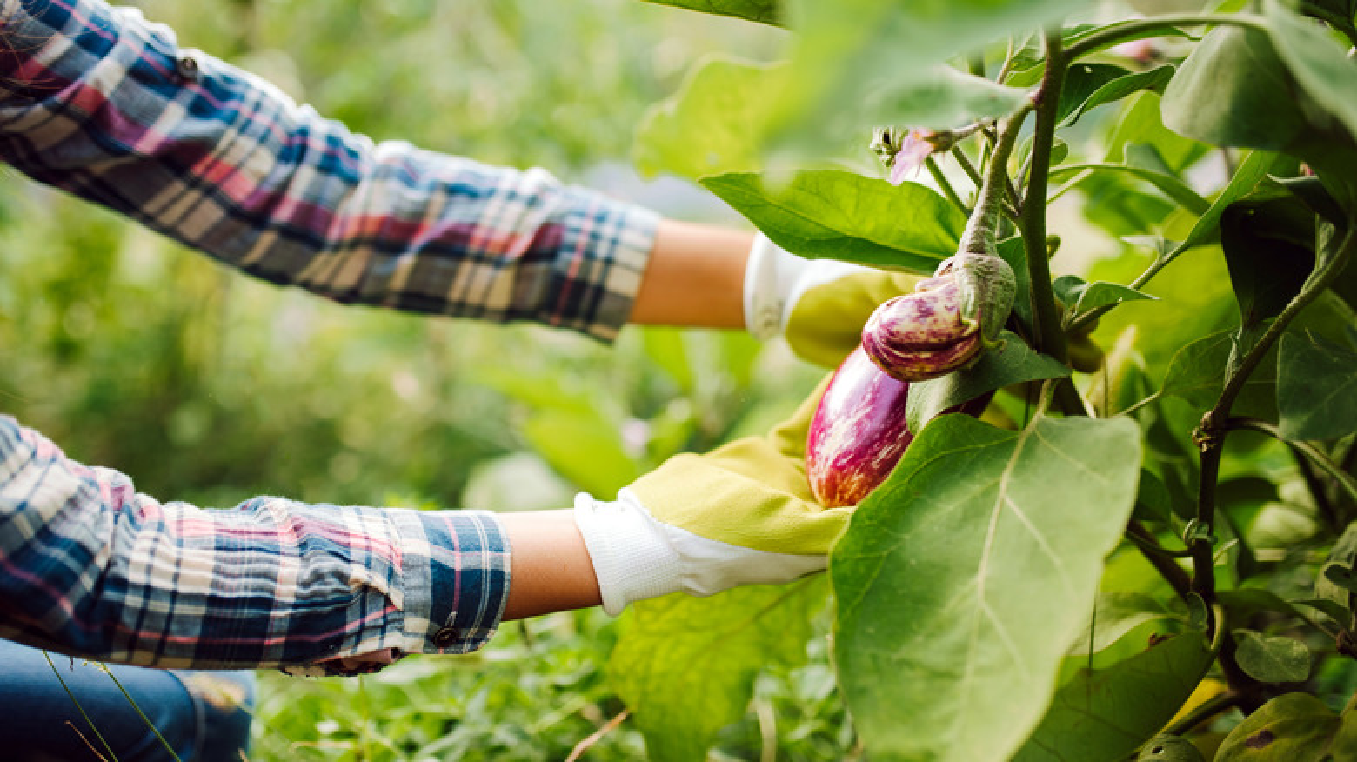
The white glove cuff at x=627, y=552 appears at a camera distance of 75.2 centimetres.
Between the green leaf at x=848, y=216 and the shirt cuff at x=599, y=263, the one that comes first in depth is the green leaf.
